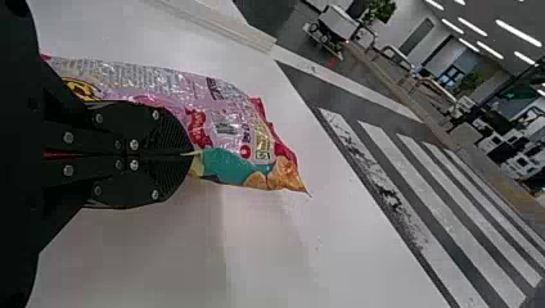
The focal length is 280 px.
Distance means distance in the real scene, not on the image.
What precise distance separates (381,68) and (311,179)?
758.5 centimetres

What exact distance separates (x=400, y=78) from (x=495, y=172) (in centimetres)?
314.0

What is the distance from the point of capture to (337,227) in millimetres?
369

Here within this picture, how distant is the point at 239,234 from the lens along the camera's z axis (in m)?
0.27

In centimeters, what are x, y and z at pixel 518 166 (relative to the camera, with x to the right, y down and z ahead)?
(615.9, 34.3, 705.0)

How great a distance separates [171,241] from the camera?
9.05 inches

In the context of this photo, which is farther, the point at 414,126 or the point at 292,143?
the point at 414,126

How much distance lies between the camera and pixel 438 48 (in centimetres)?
1373.5

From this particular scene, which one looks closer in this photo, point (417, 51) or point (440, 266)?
point (440, 266)

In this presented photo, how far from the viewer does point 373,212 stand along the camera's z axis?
448 millimetres

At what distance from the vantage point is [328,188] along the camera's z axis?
1.396ft

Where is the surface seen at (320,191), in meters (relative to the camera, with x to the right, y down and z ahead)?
(0.064, 0.057, 0.407)

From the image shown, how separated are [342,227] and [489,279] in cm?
277.9

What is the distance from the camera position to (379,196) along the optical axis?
7.515ft

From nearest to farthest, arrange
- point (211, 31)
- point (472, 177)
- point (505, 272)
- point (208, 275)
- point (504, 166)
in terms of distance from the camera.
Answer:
point (208, 275), point (211, 31), point (505, 272), point (472, 177), point (504, 166)

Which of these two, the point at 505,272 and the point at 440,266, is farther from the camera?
the point at 505,272

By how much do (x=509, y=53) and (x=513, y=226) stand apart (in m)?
7.60

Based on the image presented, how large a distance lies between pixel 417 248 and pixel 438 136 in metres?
4.50

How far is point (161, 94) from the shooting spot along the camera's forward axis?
268 millimetres

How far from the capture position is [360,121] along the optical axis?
347.5 cm

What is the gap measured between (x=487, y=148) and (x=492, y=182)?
250.2cm

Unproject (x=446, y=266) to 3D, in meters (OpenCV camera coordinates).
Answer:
(1.283, 0.861, 2.093)

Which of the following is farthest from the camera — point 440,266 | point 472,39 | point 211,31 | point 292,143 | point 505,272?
point 472,39
